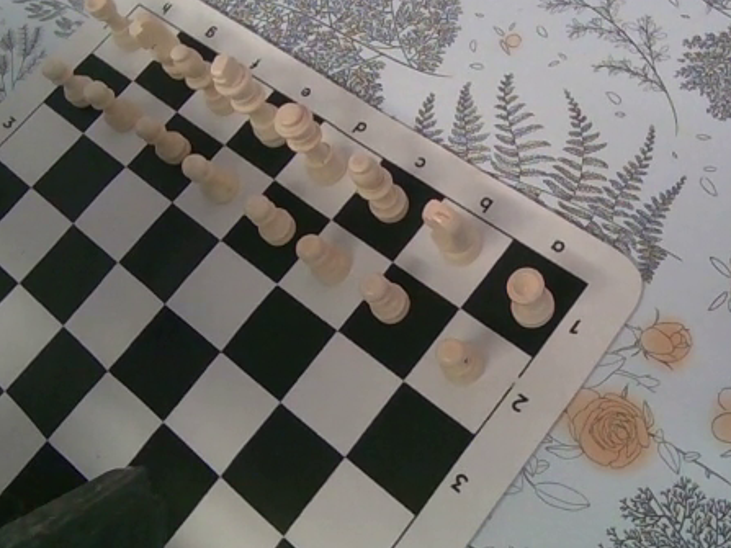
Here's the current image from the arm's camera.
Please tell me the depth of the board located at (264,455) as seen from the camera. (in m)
0.294m
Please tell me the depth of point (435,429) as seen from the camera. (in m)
0.275m
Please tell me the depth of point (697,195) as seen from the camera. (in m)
0.271m
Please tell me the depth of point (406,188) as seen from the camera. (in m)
0.316m
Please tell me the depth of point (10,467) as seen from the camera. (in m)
0.330m
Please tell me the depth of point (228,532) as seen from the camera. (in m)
0.288m
